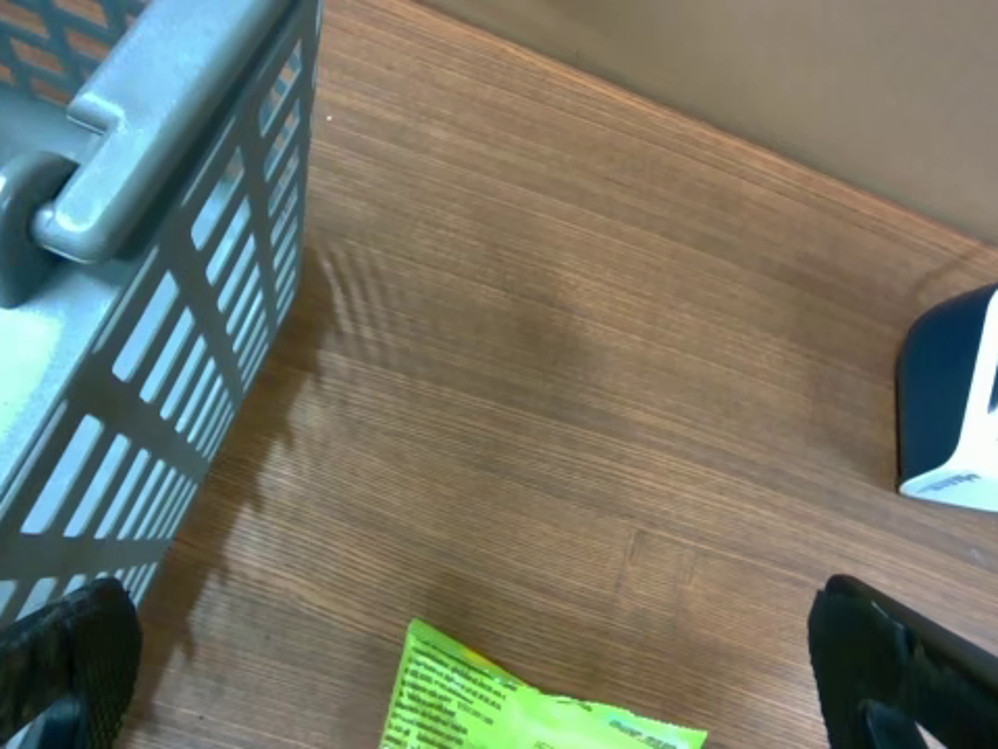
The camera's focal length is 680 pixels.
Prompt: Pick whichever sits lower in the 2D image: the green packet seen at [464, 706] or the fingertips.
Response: The green packet seen at [464, 706].

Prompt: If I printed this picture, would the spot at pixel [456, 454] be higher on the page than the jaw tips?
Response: Yes.

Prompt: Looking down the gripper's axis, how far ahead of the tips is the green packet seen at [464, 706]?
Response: 142 mm.

